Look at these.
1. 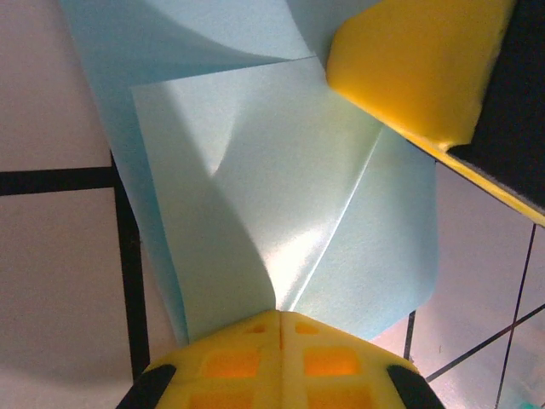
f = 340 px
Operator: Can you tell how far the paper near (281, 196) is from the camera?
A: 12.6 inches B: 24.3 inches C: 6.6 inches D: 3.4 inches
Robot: D
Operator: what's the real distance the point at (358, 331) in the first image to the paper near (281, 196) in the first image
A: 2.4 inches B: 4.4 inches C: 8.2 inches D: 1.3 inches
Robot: A
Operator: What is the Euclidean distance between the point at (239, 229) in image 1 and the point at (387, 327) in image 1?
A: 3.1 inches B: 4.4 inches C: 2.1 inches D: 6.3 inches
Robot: A
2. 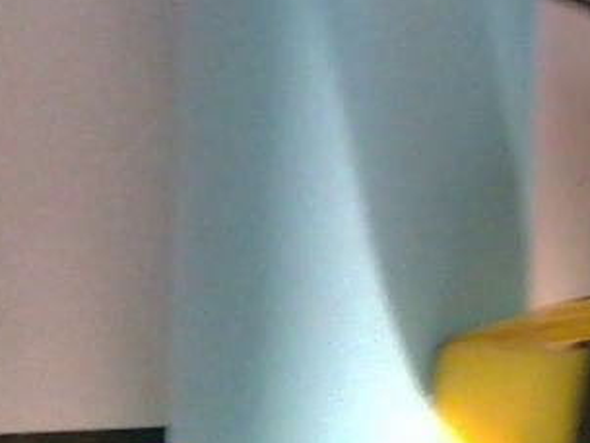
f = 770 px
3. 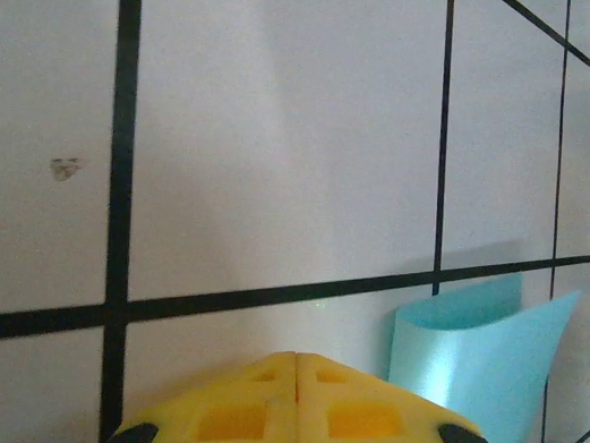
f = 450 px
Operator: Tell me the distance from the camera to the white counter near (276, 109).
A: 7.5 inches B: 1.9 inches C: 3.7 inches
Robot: C
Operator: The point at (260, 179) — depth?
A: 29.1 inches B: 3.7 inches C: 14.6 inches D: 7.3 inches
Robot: B
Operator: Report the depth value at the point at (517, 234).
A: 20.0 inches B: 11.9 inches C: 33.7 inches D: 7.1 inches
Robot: D
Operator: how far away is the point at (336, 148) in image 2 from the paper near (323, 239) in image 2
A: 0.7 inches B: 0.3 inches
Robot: A
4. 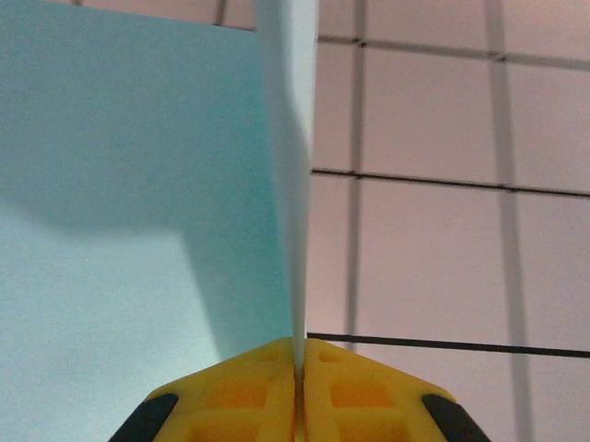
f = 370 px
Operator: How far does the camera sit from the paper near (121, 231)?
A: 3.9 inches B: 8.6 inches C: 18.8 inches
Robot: B
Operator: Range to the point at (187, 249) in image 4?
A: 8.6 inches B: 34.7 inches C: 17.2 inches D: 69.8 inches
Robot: A
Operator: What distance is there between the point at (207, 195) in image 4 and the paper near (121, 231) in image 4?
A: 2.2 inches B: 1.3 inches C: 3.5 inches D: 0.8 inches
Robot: A
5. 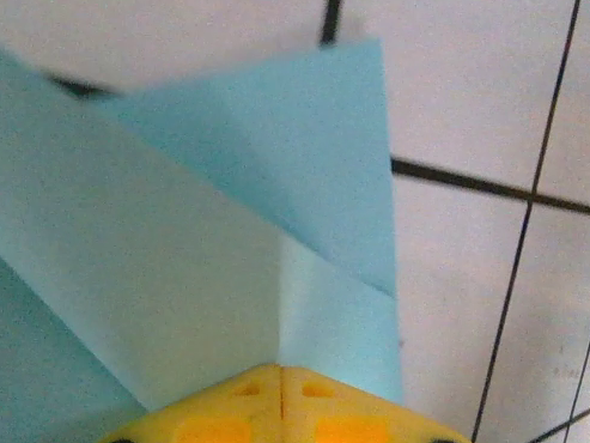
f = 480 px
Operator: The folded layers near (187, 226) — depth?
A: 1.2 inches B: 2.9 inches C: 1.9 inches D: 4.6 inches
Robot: B
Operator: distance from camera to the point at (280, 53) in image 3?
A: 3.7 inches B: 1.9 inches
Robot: A
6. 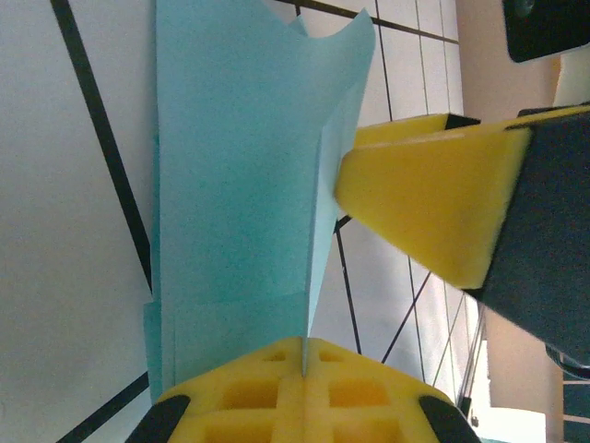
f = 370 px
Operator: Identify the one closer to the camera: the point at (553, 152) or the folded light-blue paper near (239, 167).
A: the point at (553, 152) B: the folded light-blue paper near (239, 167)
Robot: A
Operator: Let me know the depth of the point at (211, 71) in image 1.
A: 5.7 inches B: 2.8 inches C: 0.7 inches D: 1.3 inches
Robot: B
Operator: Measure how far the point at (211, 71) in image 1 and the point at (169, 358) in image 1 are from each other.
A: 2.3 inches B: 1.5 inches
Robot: A
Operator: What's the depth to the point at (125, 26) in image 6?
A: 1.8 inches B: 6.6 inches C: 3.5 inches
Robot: C
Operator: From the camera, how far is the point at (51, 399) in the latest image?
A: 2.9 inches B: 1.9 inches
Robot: A
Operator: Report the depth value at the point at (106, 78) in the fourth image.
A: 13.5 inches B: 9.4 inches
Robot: B
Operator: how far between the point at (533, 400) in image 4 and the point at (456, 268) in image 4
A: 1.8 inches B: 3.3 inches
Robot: B
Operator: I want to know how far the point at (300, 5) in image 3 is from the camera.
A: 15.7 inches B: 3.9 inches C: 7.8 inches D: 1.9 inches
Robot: B
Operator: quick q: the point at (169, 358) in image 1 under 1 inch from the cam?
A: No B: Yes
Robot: A
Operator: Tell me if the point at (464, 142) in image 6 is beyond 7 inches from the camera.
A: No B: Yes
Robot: A
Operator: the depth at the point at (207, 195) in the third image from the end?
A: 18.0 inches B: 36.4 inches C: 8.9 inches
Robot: C
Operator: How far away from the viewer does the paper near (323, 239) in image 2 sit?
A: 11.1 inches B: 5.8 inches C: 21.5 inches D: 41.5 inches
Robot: B
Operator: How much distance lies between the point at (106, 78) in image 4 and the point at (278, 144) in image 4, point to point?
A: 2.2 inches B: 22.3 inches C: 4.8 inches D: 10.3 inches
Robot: C
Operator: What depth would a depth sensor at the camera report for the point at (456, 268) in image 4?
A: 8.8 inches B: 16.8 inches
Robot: A
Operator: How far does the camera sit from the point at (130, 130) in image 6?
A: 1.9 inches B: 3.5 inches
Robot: B
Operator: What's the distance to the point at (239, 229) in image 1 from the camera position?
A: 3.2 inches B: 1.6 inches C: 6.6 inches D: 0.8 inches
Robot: A
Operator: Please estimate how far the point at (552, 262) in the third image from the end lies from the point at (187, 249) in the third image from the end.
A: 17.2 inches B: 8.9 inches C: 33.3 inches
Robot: B
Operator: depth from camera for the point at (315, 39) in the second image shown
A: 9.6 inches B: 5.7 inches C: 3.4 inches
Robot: B
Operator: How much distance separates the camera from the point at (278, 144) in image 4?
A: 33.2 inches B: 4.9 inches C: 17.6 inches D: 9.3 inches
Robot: D
